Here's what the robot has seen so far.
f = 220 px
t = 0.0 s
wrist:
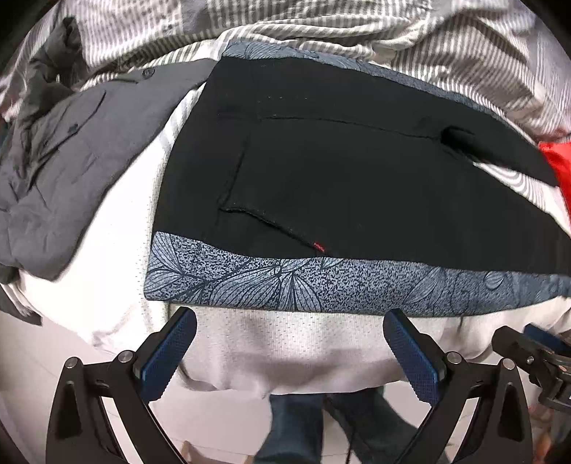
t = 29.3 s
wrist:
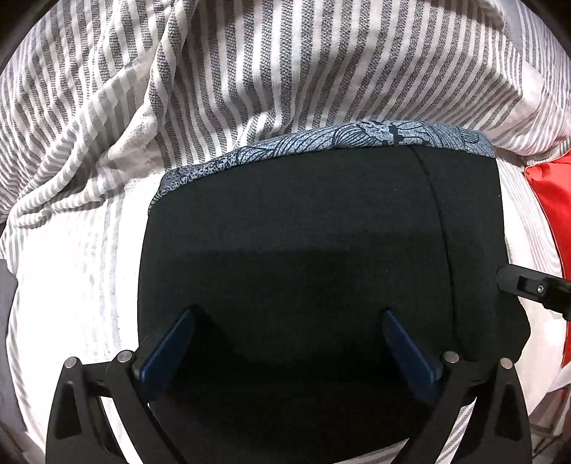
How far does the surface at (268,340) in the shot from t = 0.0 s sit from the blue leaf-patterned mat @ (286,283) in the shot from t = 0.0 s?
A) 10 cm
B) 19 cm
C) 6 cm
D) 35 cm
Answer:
C)
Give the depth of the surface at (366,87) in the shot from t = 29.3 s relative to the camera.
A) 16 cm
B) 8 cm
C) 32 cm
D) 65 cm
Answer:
A)
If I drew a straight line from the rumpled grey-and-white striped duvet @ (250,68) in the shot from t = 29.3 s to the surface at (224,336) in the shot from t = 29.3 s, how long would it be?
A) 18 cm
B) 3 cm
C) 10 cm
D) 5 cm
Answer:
A)
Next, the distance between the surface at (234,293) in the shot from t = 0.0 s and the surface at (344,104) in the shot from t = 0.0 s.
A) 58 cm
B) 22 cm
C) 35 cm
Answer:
B)
